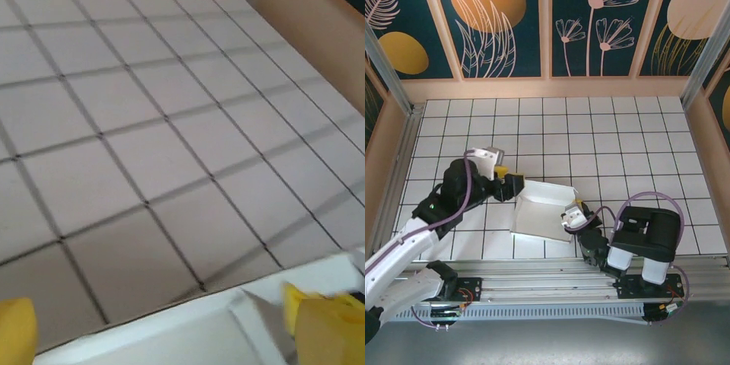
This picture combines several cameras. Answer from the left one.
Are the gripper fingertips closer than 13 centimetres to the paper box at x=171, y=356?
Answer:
No.
